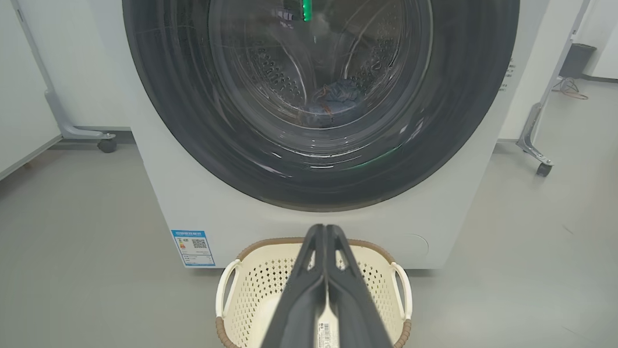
**Work out how far the point at x=543, y=94 is from the camera's viewpoint.**
106.3 centimetres.

**Estimate depth: the point at x=509, y=144.**
130.5 centimetres.

**Which object lies further away from the lens, the point at x=62, y=218 or the point at x=589, y=153?**
The point at x=589, y=153.

**Looking at this photo, what's the depth of the point at x=491, y=217?**
83.3 centimetres.

**Tell me how far into the scene the point at x=273, y=25 sits, measured from the camera.**
42.9 centimetres.

**Please give distance of the point at x=62, y=218 from the point at x=509, y=144.**
172.6 centimetres.

